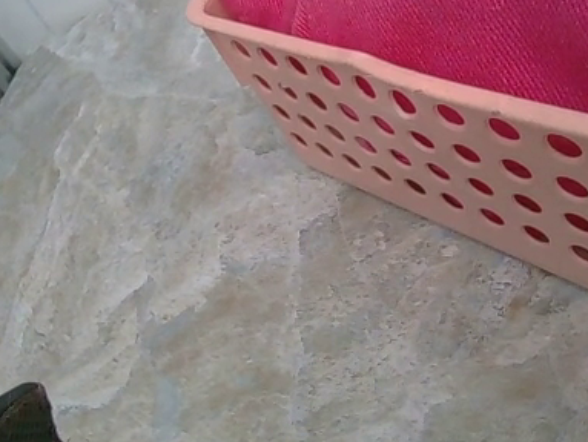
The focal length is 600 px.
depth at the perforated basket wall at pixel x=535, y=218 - 16 centimeters.
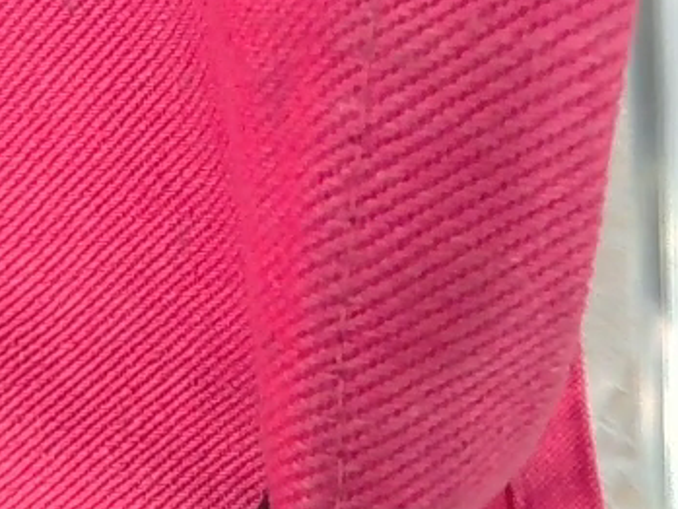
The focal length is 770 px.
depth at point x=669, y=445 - 19 centimeters.
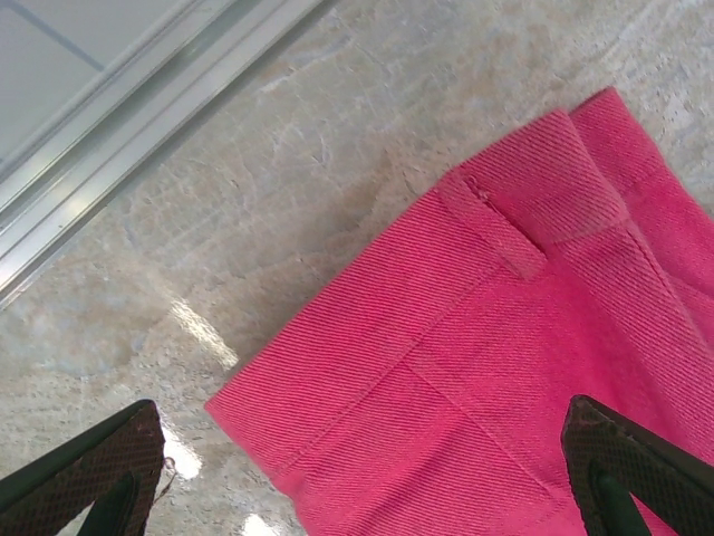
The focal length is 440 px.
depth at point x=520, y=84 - 18 centimeters.
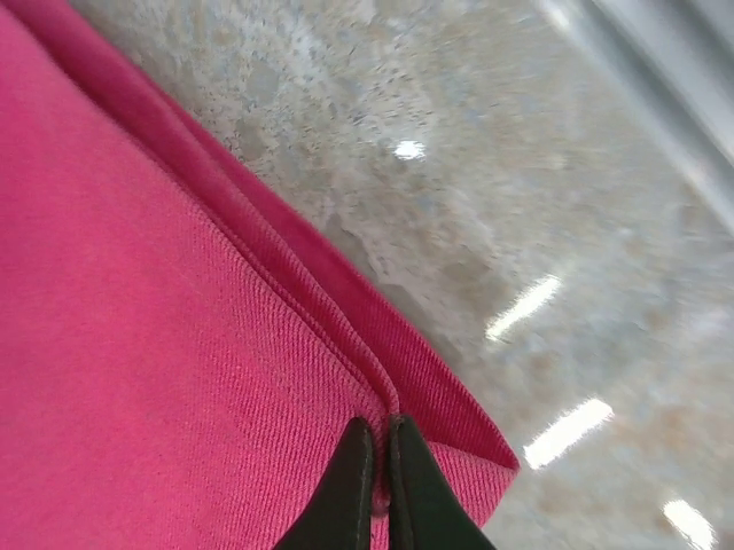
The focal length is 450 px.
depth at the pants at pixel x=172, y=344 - 12 centimeters.
